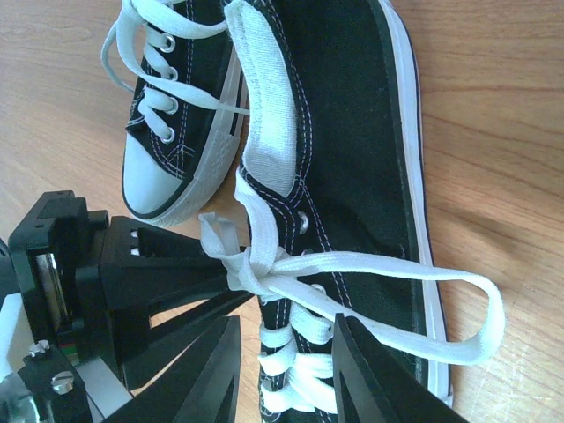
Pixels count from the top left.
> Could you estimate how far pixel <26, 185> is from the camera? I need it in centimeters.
46.5 cm
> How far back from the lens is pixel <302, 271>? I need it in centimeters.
13.1 cm
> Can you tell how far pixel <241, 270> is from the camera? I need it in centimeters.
12.9 cm
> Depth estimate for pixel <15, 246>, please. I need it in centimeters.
12.4 cm
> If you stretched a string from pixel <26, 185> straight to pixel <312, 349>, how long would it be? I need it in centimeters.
49.0 cm
